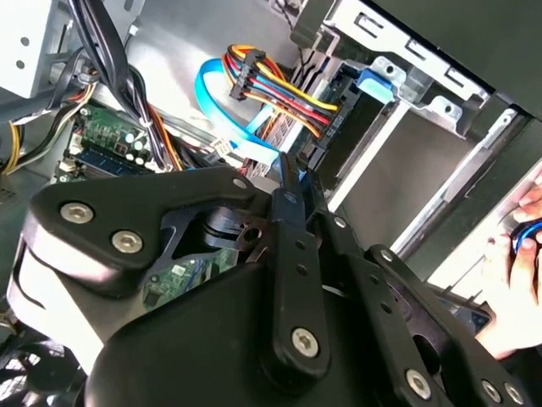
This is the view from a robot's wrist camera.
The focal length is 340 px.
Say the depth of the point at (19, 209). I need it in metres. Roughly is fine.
0.30 m
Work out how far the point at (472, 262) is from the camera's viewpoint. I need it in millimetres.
404 mm
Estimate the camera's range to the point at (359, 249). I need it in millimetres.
115 mm
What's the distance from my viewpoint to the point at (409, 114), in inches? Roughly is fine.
11 in
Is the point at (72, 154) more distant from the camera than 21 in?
no
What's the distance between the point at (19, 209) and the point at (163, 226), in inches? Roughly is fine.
11 in
